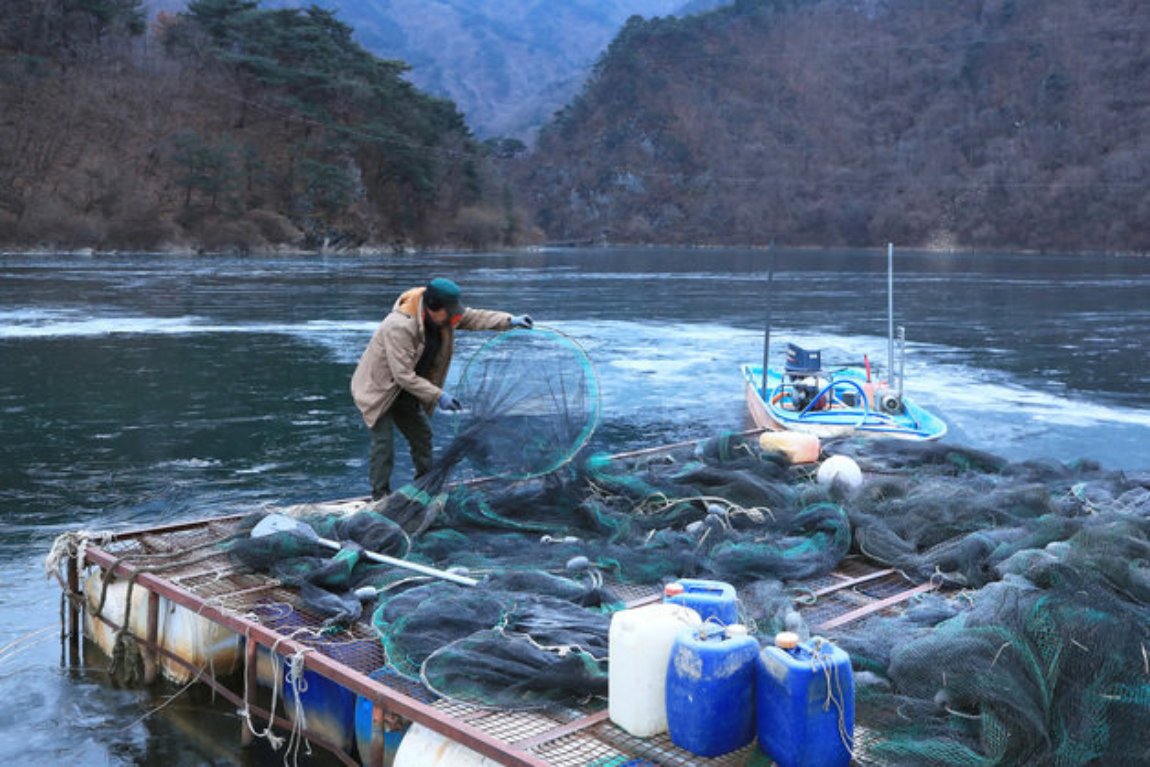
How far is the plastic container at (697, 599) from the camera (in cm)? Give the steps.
Opposite edges: (663, 592), (739, 607)
Actual size ≈ 31.7 cm
Apparent size = √((739 - 663)² + (607 - 592)²) = 77 px
Focal length ≈ 1070 px
Depth = focal length × actual size / apparent size = 1070 × 31.7 / 77 = 440.5 cm
